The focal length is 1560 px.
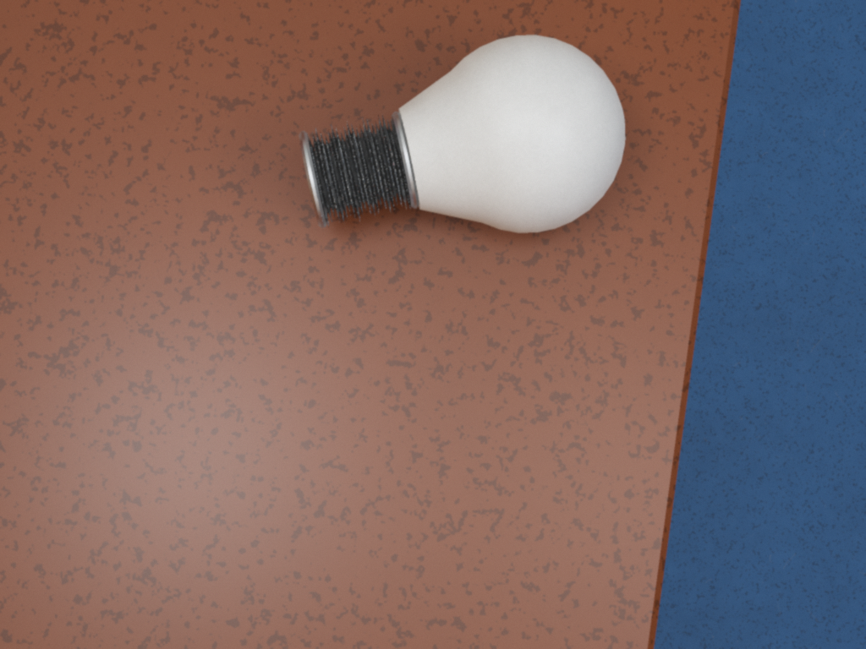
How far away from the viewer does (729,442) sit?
4.091 ft

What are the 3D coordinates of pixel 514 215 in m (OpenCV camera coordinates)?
(0.020, -0.027, 0.384)

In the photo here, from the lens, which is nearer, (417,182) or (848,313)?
(417,182)

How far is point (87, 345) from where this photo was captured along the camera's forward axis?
1.358 ft

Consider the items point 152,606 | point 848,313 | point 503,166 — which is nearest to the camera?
point 503,166

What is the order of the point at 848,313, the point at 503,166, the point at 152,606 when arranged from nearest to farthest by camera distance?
the point at 503,166 < the point at 152,606 < the point at 848,313

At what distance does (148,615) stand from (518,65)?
0.171m

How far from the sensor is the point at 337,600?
40.7 centimetres

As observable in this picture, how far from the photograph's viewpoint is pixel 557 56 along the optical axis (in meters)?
0.379

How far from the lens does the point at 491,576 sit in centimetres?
40.8

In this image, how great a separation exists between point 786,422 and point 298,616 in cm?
90.1

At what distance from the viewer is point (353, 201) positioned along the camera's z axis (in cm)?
39.1

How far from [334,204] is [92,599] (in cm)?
12.2

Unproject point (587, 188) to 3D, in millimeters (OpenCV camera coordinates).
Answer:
(38, -33, 382)

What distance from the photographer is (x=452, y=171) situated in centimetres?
37.9

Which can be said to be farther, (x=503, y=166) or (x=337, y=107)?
(x=337, y=107)

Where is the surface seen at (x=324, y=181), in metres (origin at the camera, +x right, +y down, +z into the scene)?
(-0.027, -0.036, 0.388)

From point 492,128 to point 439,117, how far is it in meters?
0.015

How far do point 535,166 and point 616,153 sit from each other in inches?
0.95

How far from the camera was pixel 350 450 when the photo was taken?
411mm

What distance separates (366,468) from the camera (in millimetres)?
411

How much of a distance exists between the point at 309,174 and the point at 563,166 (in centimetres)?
6.2
